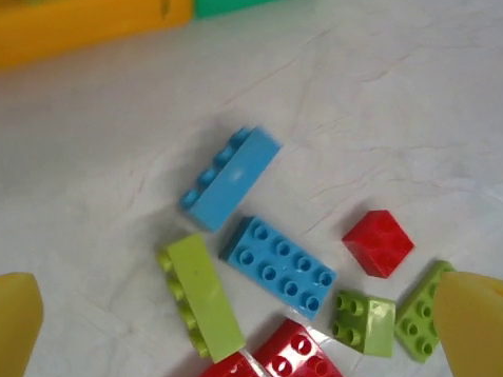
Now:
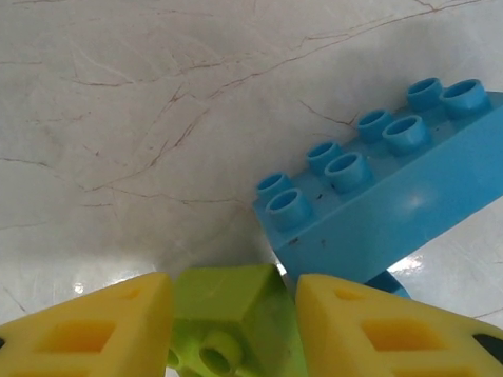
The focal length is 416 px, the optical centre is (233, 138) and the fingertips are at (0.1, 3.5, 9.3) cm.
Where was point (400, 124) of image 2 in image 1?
[224, 149]
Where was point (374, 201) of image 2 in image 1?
[221, 181]
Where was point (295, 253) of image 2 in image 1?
[200, 207]
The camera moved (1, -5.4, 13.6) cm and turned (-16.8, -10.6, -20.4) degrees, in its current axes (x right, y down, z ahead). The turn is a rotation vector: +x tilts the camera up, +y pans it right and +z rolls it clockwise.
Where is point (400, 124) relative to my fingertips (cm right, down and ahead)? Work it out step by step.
Match in image 1: (224, 149)
Lens distortion: small
With the camera's turn undone = (224, 149) rotated by (16.8, 10.6, 20.4) degrees = (321, 36)
Shift in y = 36 - 124 = -88 px
Pixels from centre = 36 - 138 = -102 px
Depth = (focal length * move down - pixels from centre * move ahead) / shift = (416 * (-5.4) - (-102) * 13.6) / (-88) = (-2246.4 - (-1387.2)) / (-88) = -859.2 / (-88) = 9.8 cm
Right of the camera = (x - centre x) * depth / focal length = (400 - 233) * 9.8 / 416 = 3.9 cm
Down from the camera = (y - centre y) * depth / focal length = (124 - 138) * 9.8 / 416 = -0.3 cm
Offset = (right, down, depth) - fingertips = (3.9, -0.3, 9.8) - (0.1, 3.5, 9.3) = (3.8, -3.8, 0.5) cm
Between the fingers? no
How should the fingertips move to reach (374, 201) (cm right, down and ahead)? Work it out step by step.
Match in image 1: (221, 181)
Lens distortion: small
With the camera's turn undone = (221, 181) rotated by (16.8, 10.6, 20.4) degrees = (305, 67)
Shift in y = 67 - 201 = -134 px
Pixels from centre = 67 - 138 = -71 px
Depth = (focal length * move down - pixels from centre * move ahead) / shift = (416 * (-5.4) - (-71) * 13.6) / (-134) = (-2246.4 - (-965.6)) / (-134) = -1280.8 / (-134) = 9.6 cm
Right of the camera = (x - centre x) * depth / focal length = (374 - 233) * 9.6 / 416 = 3.3 cm
Down from the camera = (y - centre y) * depth / focal length = (201 - 138) * 9.6 / 416 = 1.5 cm
Offset = (right, down, depth) - fingertips = (3.3, 1.5, 9.6) - (0.1, 3.5, 9.3) = (3.2, -2.0, 0.3) cm
Between the fingers? maybe
